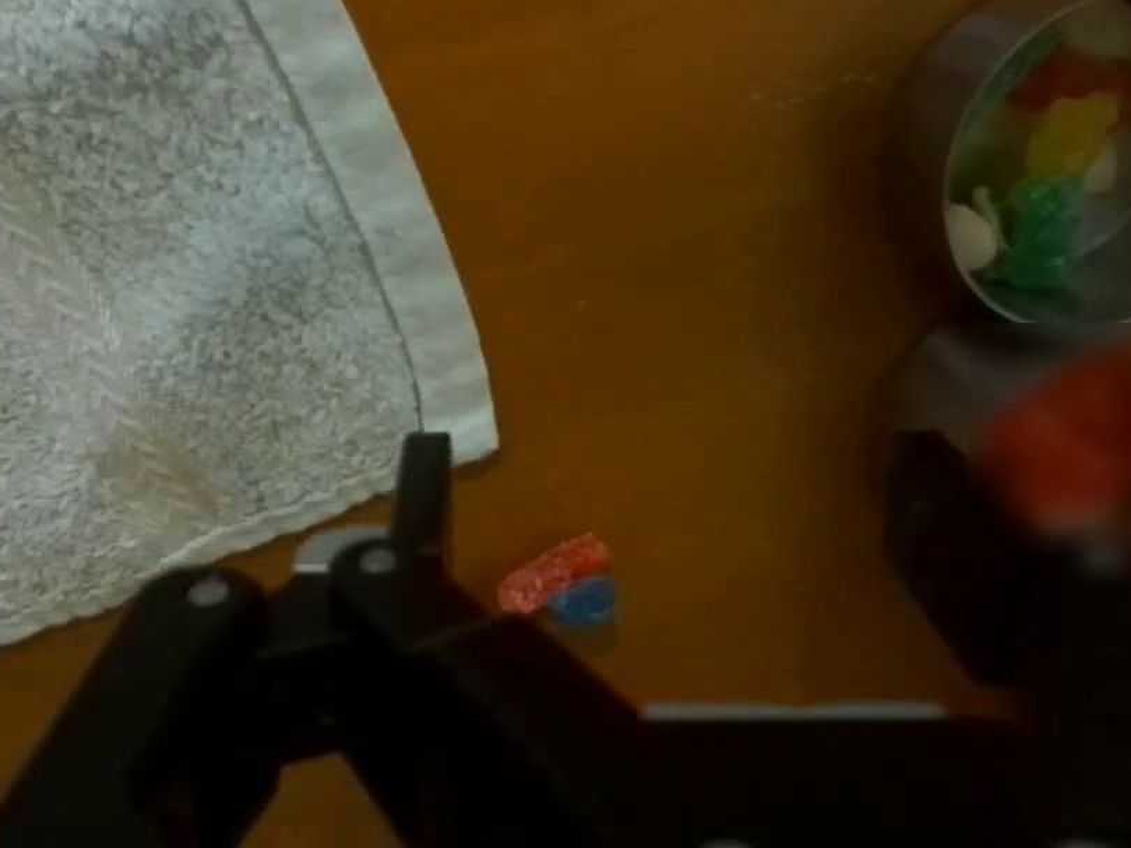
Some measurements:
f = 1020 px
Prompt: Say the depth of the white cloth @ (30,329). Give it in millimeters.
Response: ~192 mm

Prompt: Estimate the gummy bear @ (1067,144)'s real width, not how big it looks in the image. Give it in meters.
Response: ~0.014 m

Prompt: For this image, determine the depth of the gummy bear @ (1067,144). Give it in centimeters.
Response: ~19.0 cm

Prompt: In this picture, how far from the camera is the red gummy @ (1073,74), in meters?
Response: ~0.186 m

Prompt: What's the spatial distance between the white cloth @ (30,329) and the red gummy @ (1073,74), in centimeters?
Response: ~19.7 cm

